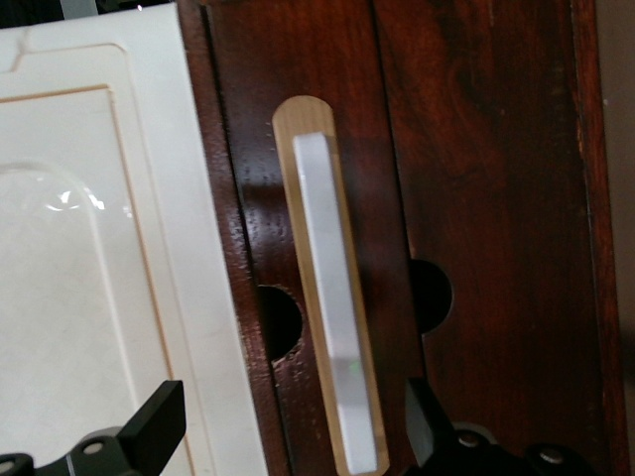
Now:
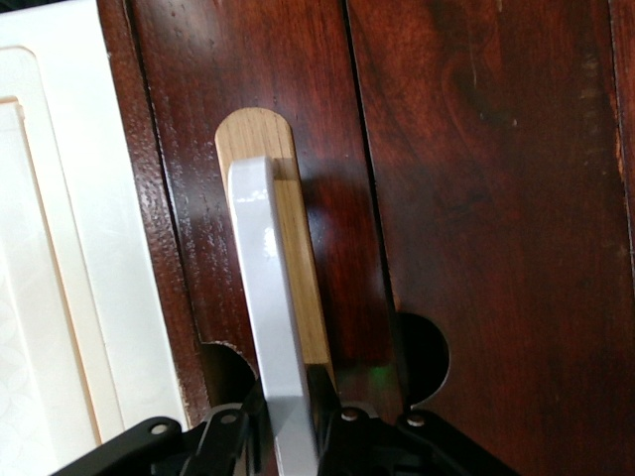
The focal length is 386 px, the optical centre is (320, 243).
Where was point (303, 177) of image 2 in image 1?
[342, 151]
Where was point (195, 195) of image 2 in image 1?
[255, 165]
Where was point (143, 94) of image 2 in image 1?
[213, 84]
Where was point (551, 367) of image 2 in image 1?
[529, 302]
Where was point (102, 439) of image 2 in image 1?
[172, 369]
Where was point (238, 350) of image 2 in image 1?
[288, 291]
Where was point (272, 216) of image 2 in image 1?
[331, 175]
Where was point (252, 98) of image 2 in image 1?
[302, 88]
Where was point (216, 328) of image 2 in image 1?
[270, 274]
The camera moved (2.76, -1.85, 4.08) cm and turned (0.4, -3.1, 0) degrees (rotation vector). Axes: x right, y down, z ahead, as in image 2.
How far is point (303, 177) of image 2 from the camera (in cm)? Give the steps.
In image 1: (342, 151)
Lens distortion: small
With the camera's turn undone = (342, 151) rotated by (-0.4, 3.1, 0) degrees = (363, 153)
Disparity in x = 363 − 303 = 60 px
Pixels from centre = 363 − 320 = 43 px
Depth = (focal length × move right − pixels from centre × move ahead) ÷ disparity = (386 × 2.76 − 43 × 4.08) ÷ 60 = (1065.36 − 175.44) ÷ 60 = 889.92 ÷ 60 = 14.8 cm
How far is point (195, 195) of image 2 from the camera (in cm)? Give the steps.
In image 1: (255, 165)
Lens distortion: small
With the camera's turn undone = (255, 165) rotated by (-0.4, 3.1, 0) degrees = (276, 168)
Disparity in x = 276 − 195 = 81 px
Pixels from centre = 276 − 320 = -44 px
Depth = (focal length × move right − pixels from centre × move ahead) ÷ disparity = (386 × 2.76 − (-44) × 4.08) ÷ 81 = (1065.36 − (-179.52)) ÷ 81 = 1244.88 ÷ 81 = 15.4 cm
